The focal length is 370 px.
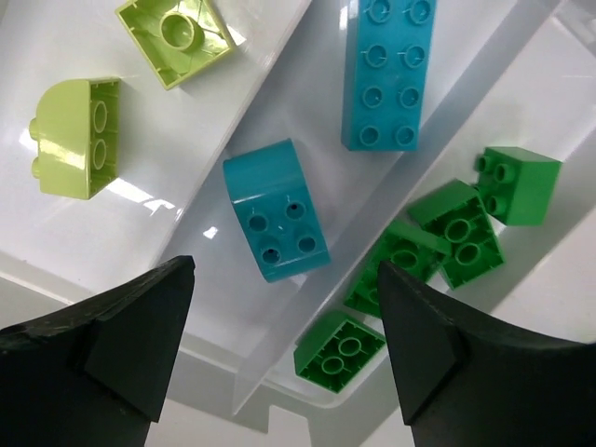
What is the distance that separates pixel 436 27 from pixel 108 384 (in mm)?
184

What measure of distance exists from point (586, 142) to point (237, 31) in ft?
0.610

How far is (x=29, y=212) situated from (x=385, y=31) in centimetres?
18.8

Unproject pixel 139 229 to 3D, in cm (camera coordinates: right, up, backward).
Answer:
(-8.3, -0.1, -19.1)

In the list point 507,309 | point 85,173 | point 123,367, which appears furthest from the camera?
point 507,309

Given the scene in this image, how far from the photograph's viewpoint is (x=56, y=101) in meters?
0.137

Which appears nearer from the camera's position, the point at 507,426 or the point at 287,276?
the point at 507,426

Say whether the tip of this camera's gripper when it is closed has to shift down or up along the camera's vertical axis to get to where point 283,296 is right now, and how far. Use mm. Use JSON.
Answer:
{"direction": "down", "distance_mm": 24}

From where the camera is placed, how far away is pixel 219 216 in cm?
19.1

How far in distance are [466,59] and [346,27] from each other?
59 mm

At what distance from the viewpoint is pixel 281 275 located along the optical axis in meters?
0.165

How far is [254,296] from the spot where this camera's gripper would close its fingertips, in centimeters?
7.1

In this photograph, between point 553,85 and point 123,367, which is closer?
point 123,367

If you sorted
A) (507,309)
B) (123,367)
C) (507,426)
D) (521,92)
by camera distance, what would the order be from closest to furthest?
1. (507,426)
2. (123,367)
3. (521,92)
4. (507,309)

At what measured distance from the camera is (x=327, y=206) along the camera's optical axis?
0.640ft

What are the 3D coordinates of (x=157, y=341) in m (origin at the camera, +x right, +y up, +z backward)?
(-0.044, -0.036, -0.113)

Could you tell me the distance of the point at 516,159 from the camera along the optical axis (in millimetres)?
165

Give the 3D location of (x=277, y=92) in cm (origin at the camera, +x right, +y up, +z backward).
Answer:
(-0.9, 6.2, -17.0)

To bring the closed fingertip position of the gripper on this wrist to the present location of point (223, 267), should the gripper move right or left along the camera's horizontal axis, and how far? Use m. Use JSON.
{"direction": "left", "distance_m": 0.035}

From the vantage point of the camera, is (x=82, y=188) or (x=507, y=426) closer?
(x=507, y=426)

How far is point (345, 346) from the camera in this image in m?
0.210

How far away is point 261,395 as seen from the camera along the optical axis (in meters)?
0.235

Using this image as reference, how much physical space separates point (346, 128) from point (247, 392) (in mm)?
153

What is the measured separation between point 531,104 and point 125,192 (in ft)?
0.684

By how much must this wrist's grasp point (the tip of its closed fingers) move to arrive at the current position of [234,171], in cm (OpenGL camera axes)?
(-2.1, 4.0, -0.4)

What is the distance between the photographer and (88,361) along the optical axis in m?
0.076

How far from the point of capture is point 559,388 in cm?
5.0
